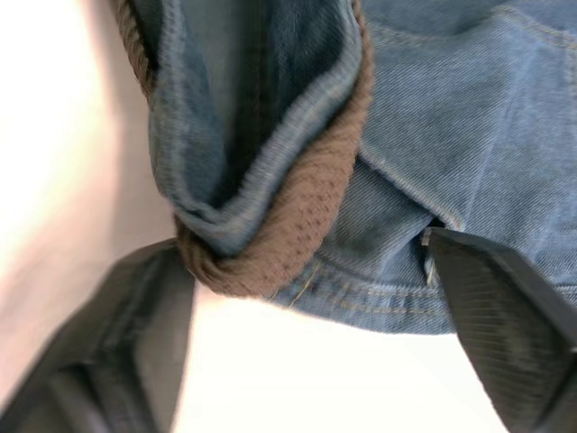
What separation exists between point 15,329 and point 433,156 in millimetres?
141

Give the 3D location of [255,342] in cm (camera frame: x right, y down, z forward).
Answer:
(-1.0, 4.3, 11.4)

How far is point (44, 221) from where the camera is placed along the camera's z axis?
0.109m

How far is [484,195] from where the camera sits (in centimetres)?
12.6

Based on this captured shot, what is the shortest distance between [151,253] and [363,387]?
8.9 cm

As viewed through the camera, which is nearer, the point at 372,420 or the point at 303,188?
the point at 303,188

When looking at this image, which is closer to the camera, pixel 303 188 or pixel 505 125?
pixel 303 188

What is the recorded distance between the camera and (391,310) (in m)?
0.121

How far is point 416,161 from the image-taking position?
0.119 meters

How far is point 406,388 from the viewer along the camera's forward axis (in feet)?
0.404

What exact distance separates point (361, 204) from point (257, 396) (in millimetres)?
70

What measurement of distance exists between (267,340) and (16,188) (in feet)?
0.305

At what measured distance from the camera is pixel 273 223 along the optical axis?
3.06 inches

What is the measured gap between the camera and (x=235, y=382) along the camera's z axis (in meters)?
0.111

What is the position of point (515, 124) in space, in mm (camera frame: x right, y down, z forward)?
(92, -35, 141)

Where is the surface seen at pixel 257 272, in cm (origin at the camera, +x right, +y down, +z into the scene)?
(-0.7, 1.4, 8.1)

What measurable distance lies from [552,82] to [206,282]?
170mm

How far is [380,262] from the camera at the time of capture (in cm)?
11.2

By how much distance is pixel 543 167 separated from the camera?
13.8cm

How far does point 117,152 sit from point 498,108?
0.140 meters

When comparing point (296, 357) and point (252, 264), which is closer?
point (252, 264)
